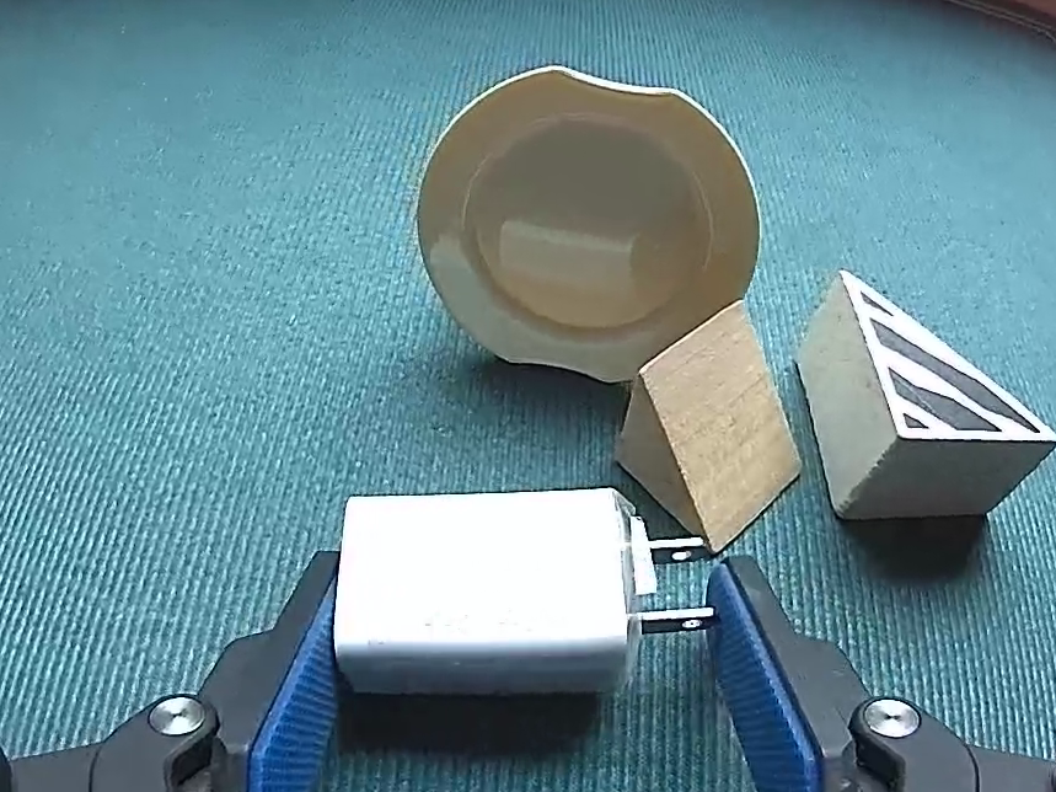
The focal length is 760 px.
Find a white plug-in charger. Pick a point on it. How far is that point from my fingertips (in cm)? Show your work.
Where the fingertips would meet: at (526, 568), depth ≈ 13.1 cm
White plug-in charger: at (456, 589), depth ≈ 10.6 cm
Ahead = object depth − fingertip depth = 10.6 − 13.1 = -2.5 cm
Right of the fingertips ≈ -1.0 cm
Down from the fingertips ≈ -0.3 cm
Straight-line distance = √(ahead² + right² + down²) = √((-2.5)² + (-1.0)² + (-0.3)²) = 2.7 cm
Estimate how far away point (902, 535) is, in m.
0.142
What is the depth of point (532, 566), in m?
0.109
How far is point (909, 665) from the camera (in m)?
0.125
